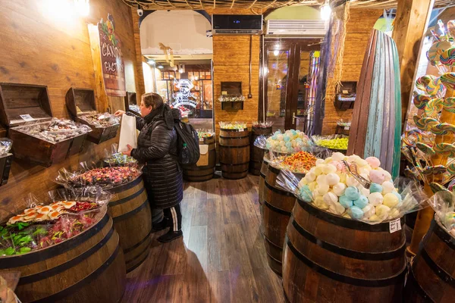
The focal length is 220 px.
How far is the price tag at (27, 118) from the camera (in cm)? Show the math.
Opposite edges: (19, 115), (35, 120)
Actual size ≈ 11.2 cm
Size in the image = √((35 − 19)² + (120 − 115)²) = 17 px
Distance from the camera = focal length × actual size / size in the image = 220 × 11.2 / 17 = 144.9 cm
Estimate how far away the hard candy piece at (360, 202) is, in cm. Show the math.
Opposite edges: (355, 205), (365, 196)
Actual size ≈ 6.5 cm
Size in the image = √((365 − 355)² + (205 − 196)²) = 13 px
Distance from the camera = focal length × actual size / size in the image = 220 × 6.5 / 13 = 110.0 cm
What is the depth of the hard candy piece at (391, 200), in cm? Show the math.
Opposite edges: (383, 200), (399, 200)
Actual size ≈ 8.1 cm
Size in the image = 399 − 383 = 16 px
Distance from the camera = focal length × actual size / size in the image = 220 × 8.1 / 16 = 111.4 cm
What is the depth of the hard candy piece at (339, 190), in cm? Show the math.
Opposite edges: (334, 193), (344, 183)
Actual size ≈ 7.0 cm
Size in the image = √((344 − 334)² + (193 − 183)²) = 14 px
Distance from the camera = focal length × actual size / size in the image = 220 × 7.0 / 14 = 110.0 cm
